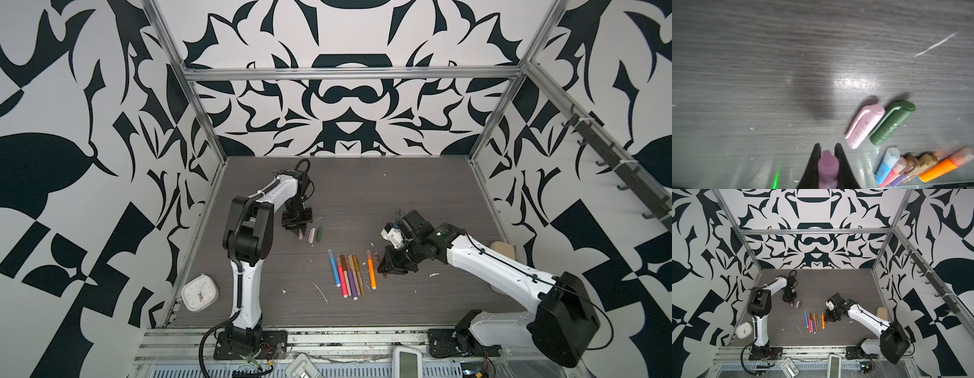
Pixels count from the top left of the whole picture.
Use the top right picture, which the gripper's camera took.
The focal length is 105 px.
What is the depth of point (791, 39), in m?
0.06
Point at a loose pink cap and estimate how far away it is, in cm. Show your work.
Location: (864, 126)
Endpoints: (855, 118), (871, 130)
Apparent size = √((871 − 855)² + (130 − 118)²) = 20 px
Real size ≈ 1.8 cm
Depth = focal length × real size / apparent size = 105 × 1.8 / 20 = 9.4 cm
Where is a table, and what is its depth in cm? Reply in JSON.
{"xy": [753, 65], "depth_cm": 6.7}
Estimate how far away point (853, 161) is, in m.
0.18
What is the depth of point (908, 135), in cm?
13.5
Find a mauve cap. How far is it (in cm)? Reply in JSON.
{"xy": [828, 164], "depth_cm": 6.4}
